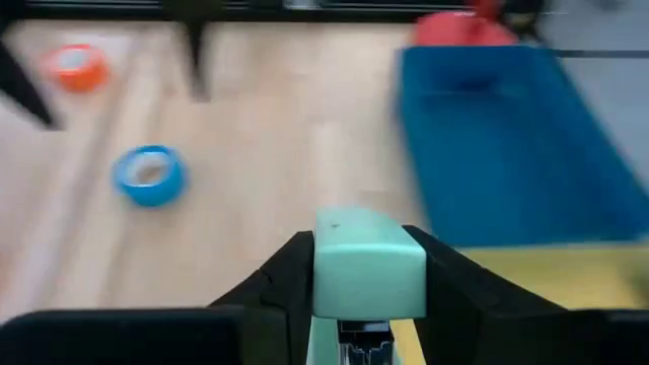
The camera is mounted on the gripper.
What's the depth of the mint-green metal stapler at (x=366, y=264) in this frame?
78 millimeters
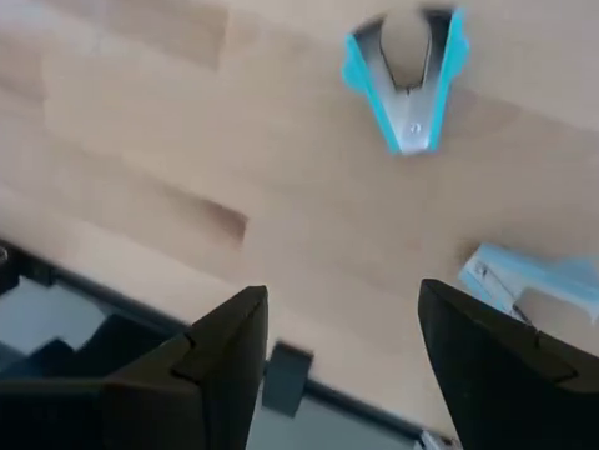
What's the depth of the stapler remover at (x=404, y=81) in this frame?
174 millimeters
